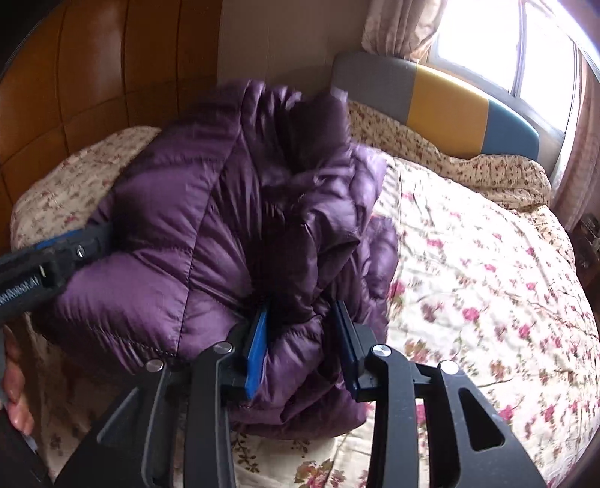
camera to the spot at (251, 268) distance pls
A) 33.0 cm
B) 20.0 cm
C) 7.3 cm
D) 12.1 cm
D) 12.1 cm
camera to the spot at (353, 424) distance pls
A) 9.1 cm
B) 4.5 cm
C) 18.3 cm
A) 9.1 cm
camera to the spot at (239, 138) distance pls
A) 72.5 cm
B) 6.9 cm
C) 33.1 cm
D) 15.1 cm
D) 15.1 cm
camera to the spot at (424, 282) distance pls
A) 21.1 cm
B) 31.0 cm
A) 21.1 cm
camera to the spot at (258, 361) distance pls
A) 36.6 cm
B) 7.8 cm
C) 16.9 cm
B) 7.8 cm
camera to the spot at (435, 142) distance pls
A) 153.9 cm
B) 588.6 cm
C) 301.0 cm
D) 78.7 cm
D) 78.7 cm
